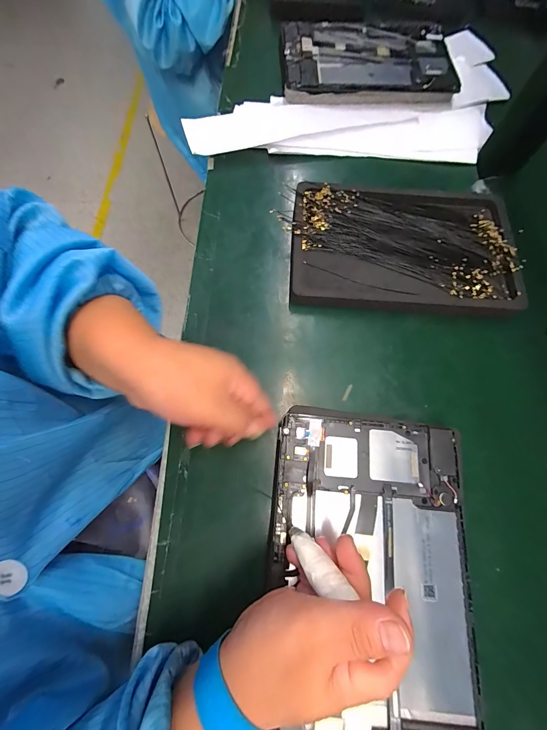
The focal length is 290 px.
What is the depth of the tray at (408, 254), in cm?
32.9
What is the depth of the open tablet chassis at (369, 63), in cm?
41.7
